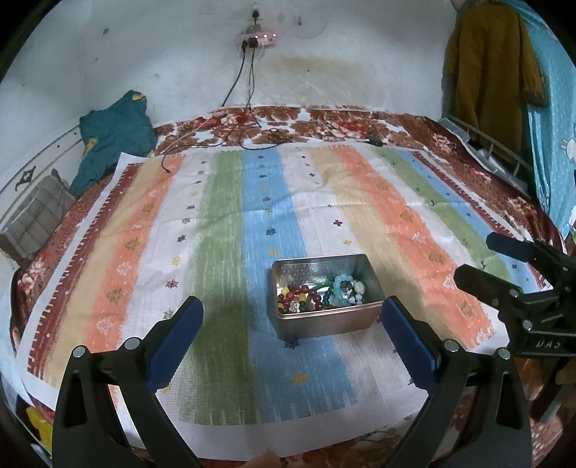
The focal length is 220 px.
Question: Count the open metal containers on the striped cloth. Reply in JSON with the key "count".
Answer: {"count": 1}

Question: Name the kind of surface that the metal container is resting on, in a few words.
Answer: a bed with a striped cover

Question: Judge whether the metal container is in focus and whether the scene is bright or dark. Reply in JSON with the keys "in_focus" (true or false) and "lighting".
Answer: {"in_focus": true, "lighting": "bright"}

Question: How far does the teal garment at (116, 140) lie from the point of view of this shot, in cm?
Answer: Roughly 64.6 cm.

